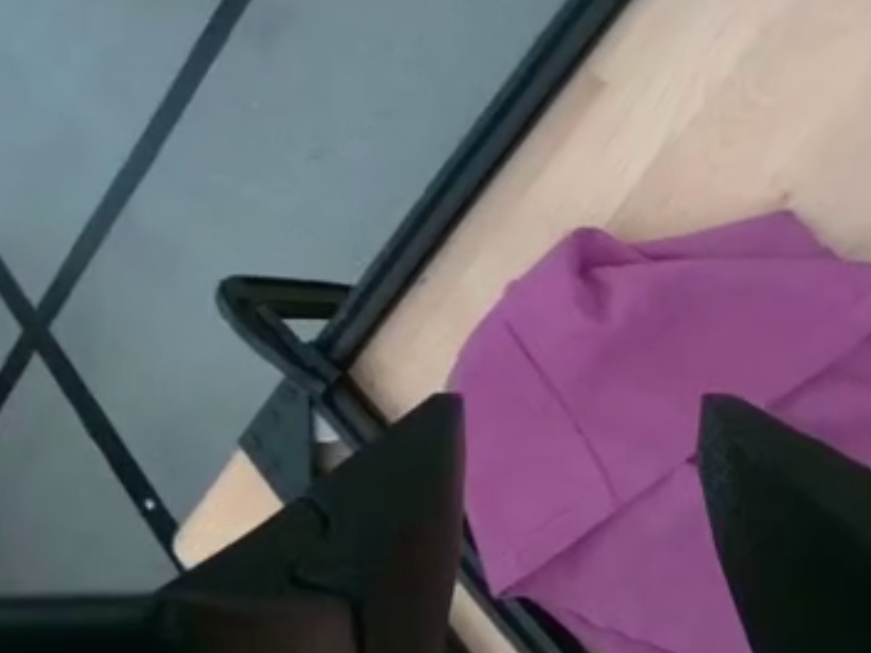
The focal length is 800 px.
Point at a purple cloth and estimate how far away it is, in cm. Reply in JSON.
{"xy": [862, 347], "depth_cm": 33.3}
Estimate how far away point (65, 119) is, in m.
1.901
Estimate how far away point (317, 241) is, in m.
1.540
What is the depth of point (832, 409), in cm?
34.1
